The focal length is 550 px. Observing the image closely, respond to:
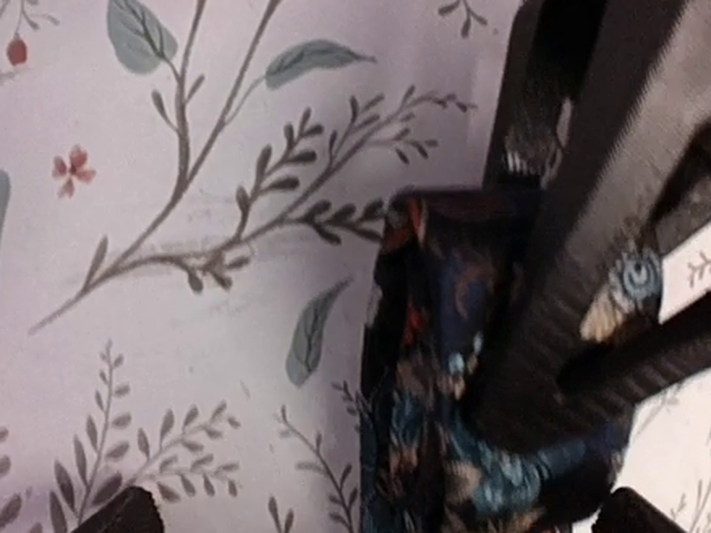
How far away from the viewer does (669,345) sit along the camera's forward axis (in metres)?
0.08

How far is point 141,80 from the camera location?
117mm

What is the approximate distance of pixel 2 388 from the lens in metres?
0.10

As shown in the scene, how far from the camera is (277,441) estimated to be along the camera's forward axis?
0.11 m

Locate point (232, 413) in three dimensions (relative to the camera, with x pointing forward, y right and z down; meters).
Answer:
(0.107, -0.025, 0.030)

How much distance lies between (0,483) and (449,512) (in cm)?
9.0

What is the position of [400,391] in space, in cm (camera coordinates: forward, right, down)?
(10.1, 0.8, 2.3)

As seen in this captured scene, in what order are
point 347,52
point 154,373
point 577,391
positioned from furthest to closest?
1. point 347,52
2. point 154,373
3. point 577,391

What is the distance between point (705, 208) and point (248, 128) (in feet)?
0.34

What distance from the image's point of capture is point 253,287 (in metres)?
0.11

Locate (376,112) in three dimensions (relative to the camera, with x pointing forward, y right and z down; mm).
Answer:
(127, 5, -36)

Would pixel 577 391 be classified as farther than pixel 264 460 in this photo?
No

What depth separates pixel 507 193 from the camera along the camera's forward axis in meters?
0.10

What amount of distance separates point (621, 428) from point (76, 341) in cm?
10.9

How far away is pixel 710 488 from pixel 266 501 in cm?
12.1

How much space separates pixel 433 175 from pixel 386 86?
2.5 cm

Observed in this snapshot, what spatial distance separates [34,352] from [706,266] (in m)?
0.17

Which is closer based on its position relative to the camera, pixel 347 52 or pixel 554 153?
pixel 554 153

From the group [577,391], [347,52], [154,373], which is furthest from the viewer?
[347,52]

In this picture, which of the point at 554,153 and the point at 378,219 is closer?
the point at 554,153

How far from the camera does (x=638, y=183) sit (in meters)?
0.06

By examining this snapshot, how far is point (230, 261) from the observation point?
113mm

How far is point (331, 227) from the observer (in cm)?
11.9
